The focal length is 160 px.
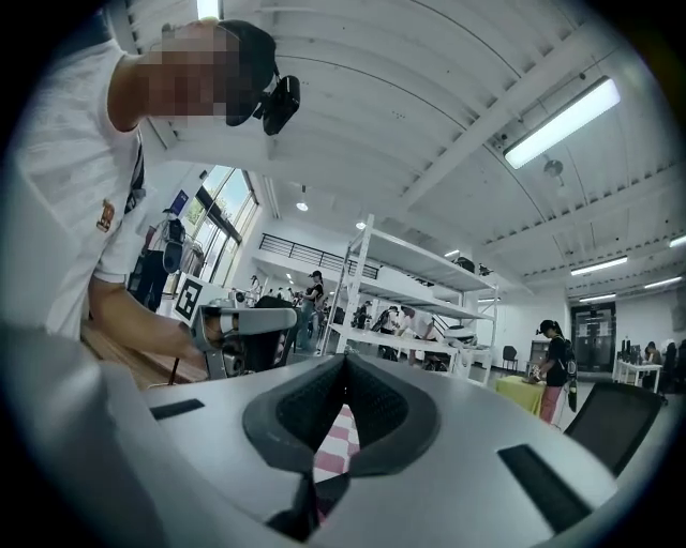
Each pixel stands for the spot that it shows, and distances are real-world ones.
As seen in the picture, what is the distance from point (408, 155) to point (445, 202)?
938mm

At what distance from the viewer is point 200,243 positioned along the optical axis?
3.642 metres

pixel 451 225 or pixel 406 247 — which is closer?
pixel 406 247

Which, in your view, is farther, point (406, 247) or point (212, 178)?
point (212, 178)

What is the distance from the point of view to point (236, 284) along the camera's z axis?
225.64 inches

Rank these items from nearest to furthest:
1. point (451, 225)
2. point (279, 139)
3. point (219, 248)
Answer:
1. point (279, 139)
2. point (451, 225)
3. point (219, 248)

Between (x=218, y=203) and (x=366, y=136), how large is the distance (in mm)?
4585

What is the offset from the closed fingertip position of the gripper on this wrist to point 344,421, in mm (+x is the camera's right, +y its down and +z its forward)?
(4, 458, 344)

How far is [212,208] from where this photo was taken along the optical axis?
11.688ft

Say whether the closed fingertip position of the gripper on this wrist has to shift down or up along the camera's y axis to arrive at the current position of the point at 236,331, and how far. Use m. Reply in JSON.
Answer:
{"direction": "down", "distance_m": 0.025}

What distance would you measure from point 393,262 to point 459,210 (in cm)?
140.4

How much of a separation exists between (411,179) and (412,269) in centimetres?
117.4

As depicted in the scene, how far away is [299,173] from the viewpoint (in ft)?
6.171

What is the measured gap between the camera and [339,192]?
1993 millimetres

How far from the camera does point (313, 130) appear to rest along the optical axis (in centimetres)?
146.3

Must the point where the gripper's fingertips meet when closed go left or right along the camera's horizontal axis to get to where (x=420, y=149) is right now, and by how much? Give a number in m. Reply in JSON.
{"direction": "right", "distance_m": 0.822}

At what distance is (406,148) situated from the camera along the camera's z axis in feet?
4.737

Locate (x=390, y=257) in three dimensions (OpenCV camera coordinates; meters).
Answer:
(0.508, -0.194, 1.772)

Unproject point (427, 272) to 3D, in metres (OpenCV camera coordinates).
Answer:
(1.027, -0.029, 1.912)

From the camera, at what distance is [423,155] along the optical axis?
146.2 cm

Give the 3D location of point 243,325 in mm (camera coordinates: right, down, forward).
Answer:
(-134, 68, 188)

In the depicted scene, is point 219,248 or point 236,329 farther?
point 219,248

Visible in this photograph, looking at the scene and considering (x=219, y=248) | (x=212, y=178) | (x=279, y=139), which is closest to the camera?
(x=279, y=139)

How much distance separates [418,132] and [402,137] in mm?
177

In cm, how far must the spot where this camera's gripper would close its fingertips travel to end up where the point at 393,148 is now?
208.5

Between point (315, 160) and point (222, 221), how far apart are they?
4156 mm

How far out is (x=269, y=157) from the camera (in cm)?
173.7
